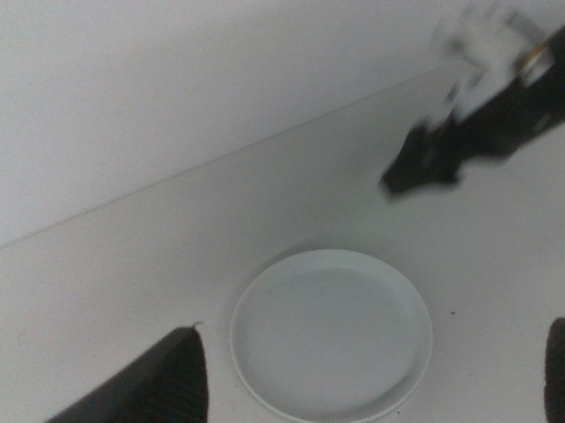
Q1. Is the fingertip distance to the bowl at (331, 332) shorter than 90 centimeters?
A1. Yes

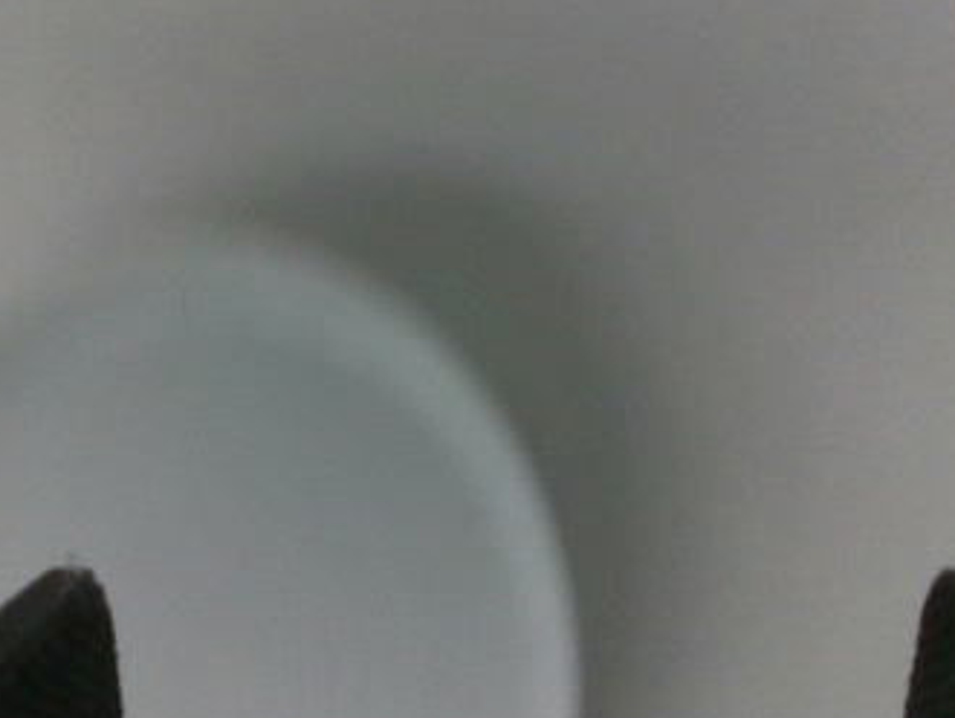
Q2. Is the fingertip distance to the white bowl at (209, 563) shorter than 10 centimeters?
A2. No

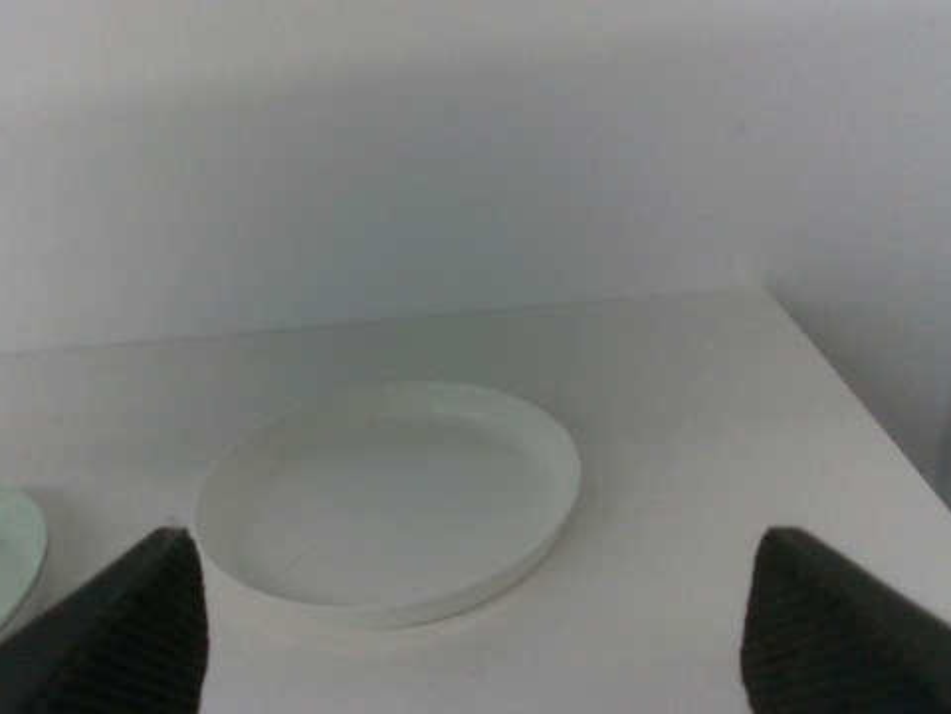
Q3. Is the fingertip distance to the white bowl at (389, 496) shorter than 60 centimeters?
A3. Yes

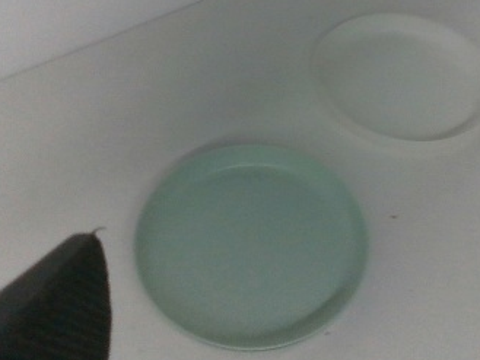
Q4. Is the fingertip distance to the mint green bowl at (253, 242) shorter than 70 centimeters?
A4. Yes

